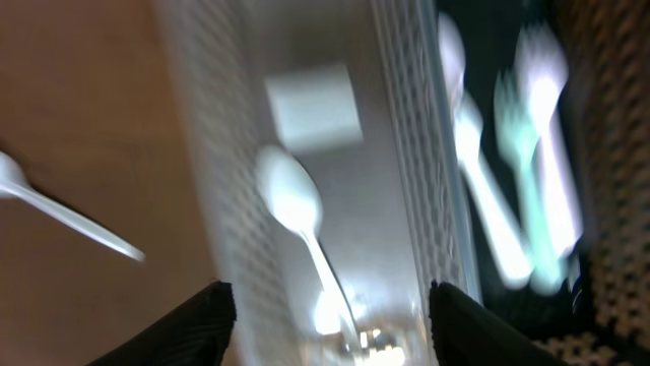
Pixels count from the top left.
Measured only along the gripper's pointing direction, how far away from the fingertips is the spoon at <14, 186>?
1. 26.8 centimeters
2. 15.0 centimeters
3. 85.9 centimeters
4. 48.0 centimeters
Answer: 2.
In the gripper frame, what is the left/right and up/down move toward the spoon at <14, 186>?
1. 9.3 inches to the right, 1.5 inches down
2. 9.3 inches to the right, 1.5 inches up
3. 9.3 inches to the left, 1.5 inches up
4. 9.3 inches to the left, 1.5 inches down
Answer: 4.
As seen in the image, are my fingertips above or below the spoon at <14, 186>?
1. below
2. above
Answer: 1.
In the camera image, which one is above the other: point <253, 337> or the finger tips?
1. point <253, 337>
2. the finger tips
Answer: 2.
